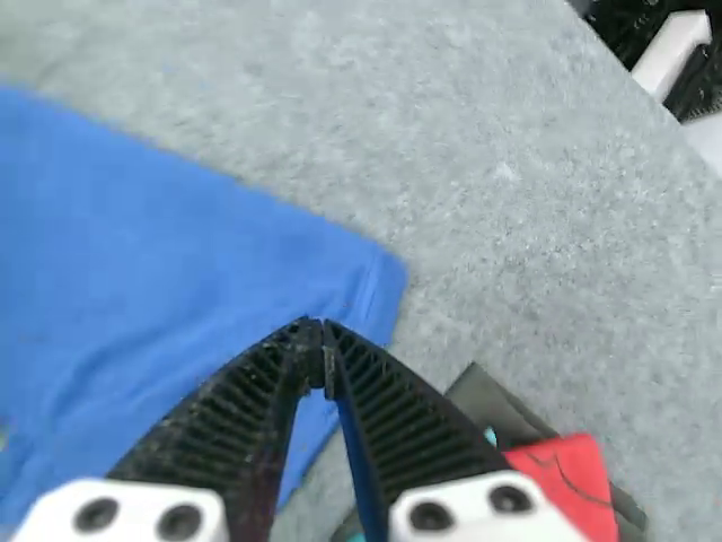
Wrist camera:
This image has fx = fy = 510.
> Tell me the distance from the viewpoint to the spot at pixel (297, 253). Report lengths in cm.
Roughly 27.8 centimeters from the viewpoint.
> dist the spot at pixel (25, 452) to the spot at pixel (298, 19), in cm?
25.8 centimeters
> Tell me if the spot at pixel (126, 285) is beyond 10 centimeters from the camera.
Yes.
> How far would I have to move to get from the spot at pixel (386, 348) to the spot at pixel (297, 253) in a straight line, in cm?
7.4 centimeters
> How far off is the spot at pixel (298, 19) from whoever took this picture, in cm?
Roughly 27.6 centimeters.
